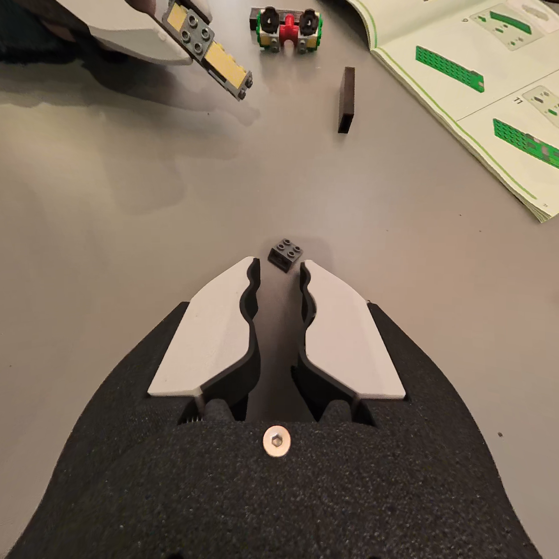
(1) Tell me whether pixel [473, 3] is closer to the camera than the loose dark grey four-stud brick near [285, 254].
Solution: Nope
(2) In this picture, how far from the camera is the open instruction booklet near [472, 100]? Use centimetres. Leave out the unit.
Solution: 19.0
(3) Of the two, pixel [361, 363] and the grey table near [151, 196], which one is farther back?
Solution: grey table near [151, 196]
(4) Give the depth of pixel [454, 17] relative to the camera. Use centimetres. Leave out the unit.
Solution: 21.8
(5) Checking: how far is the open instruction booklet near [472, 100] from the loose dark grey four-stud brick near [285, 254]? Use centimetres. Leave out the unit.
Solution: 20.5
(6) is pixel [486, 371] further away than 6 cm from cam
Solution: Yep
